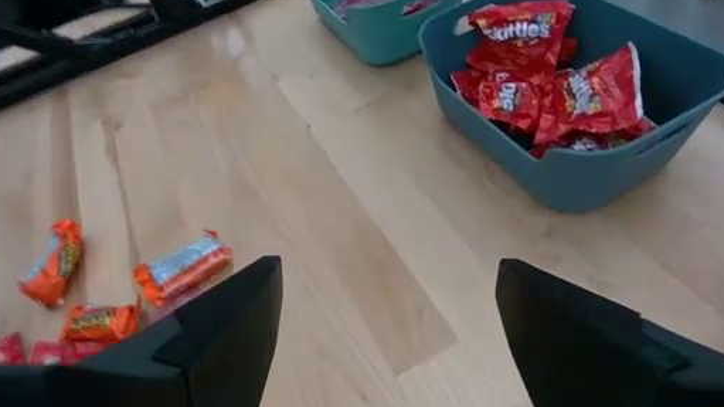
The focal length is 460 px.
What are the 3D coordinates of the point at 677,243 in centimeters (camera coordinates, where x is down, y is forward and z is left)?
(2.7, 31.5, -21.4)

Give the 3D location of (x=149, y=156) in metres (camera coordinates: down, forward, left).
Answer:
(-0.049, 0.472, 0.223)

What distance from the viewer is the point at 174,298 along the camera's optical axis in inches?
13.82

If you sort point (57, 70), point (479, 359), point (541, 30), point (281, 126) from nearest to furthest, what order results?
point (479, 359) → point (541, 30) → point (281, 126) → point (57, 70)

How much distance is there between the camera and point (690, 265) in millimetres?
304

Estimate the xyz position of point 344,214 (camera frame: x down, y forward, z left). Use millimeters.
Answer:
(9, 380, 15)

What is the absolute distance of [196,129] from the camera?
48.6 cm

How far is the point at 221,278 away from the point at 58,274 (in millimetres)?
140

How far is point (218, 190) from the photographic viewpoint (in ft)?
1.386

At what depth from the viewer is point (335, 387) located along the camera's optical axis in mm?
293

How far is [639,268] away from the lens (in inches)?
12.17

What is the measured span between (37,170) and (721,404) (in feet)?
1.951

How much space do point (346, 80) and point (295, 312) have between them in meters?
0.269

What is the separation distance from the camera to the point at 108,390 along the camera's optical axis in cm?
4.2

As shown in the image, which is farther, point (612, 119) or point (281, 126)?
point (281, 126)

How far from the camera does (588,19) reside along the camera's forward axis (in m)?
0.385

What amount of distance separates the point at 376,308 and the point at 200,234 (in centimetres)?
17.2

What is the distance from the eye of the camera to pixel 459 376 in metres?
0.285

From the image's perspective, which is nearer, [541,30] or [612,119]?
[612,119]

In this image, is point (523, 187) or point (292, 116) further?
point (292, 116)

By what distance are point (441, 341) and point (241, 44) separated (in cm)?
45.6

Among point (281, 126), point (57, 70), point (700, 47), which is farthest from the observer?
point (57, 70)
